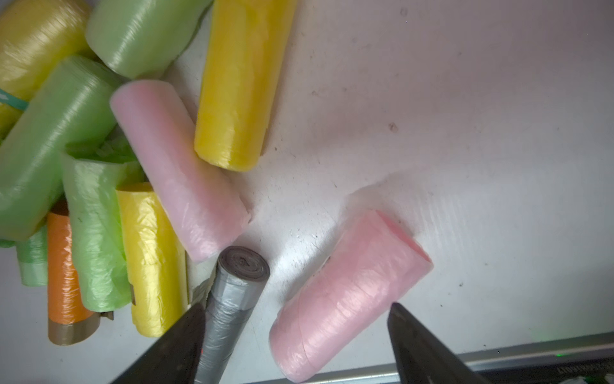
Input: How much distance separates the camera from the point at x=524, y=135 in centimetres? Return JSON.
Output: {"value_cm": 14.4}
Input: What is the direct line distance between the point at x=324, y=137 and the point at x=145, y=235 in centimetres? Return JSON.
Output: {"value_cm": 17.0}
Input: How distant is the point at x=165, y=66 from the point at x=462, y=127 in centimetres? Return JSON.
Output: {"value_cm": 23.8}
